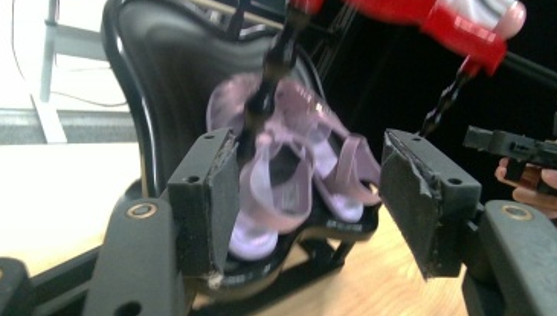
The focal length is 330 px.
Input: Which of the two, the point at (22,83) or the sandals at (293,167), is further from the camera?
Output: the point at (22,83)
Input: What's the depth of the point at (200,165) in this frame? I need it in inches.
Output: 3 inches
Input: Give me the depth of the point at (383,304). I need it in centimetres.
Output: 43 centimetres
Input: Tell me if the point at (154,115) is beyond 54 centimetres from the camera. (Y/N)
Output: N
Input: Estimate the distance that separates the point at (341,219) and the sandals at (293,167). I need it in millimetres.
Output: 104 millimetres
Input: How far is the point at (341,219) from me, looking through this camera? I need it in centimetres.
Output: 35 centimetres
